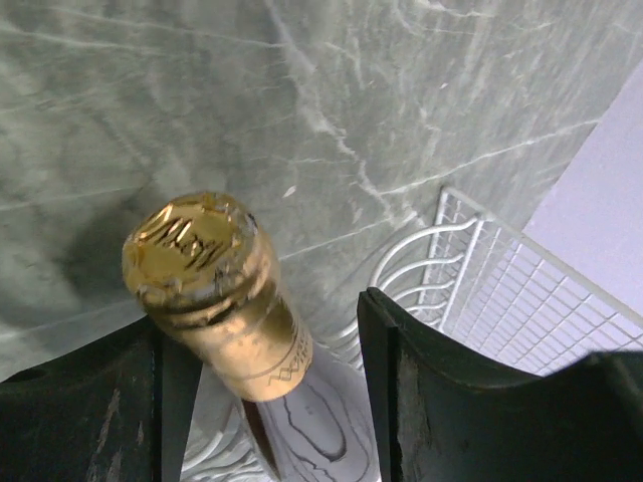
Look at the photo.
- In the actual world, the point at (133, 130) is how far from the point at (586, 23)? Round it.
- About 24 cm, straight-line.
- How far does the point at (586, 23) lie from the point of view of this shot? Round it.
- I'd estimate 22 cm.
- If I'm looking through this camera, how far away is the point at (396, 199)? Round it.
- 21 cm.
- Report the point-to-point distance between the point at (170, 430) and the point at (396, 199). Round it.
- 15 cm
